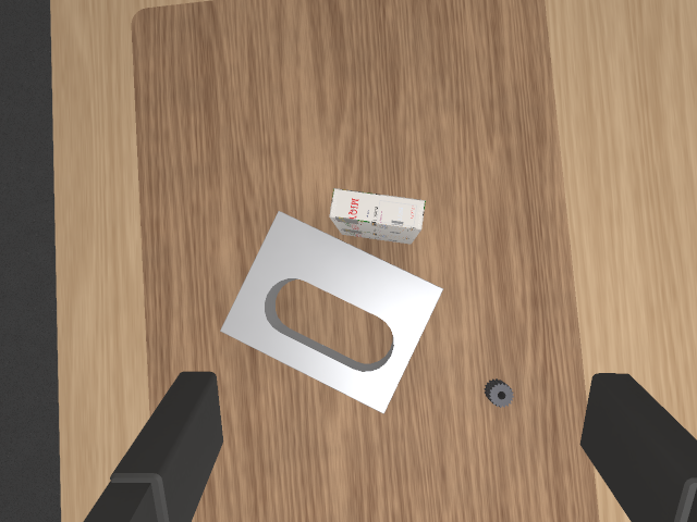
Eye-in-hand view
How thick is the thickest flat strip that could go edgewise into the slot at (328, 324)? ~5 cm
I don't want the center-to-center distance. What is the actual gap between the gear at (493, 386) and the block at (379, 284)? ~8 cm
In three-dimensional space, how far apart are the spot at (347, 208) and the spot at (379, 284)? ~10 cm
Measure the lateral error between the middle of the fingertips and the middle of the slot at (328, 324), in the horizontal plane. ~5 cm
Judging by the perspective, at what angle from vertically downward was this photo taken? ~5°
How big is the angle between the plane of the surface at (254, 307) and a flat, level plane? ~0°
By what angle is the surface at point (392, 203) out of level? ~0°
